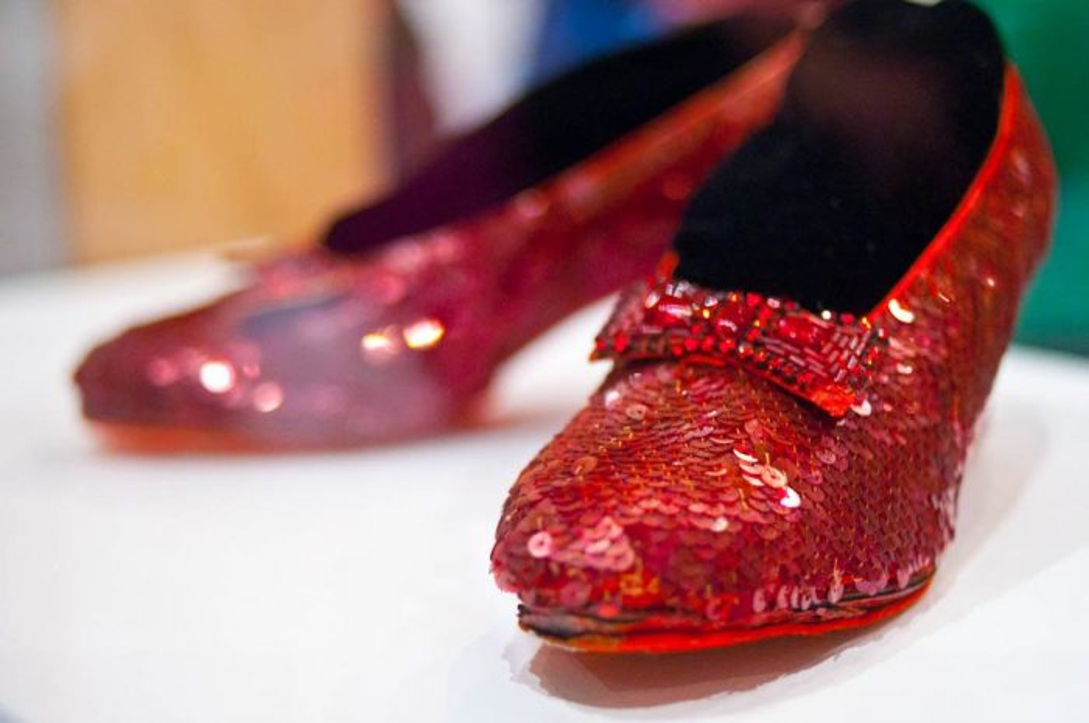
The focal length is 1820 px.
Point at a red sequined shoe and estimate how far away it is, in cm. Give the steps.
Pixel: (450, 260)
Endpoints: (120, 440), (798, 48)
Size in the image = √((798 - 120)² + (440 - 48)²) = 783 px
Real size ≈ 21.2 cm
Distance = focal length · real size / size in the image = 1820 · 21.2 / 783 = 49.3 cm
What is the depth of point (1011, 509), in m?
0.385
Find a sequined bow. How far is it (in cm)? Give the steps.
Pixel: (749, 338)
Endpoints: (615, 313), (873, 363)
Size in the image = √((873 - 615)² + (363 - 313)²) = 263 px
Real size ≈ 4.9 cm
Distance = focal length · real size / size in the image = 1820 · 4.9 / 263 = 33.9 cm
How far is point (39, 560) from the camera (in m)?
0.397
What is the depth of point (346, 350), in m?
0.477
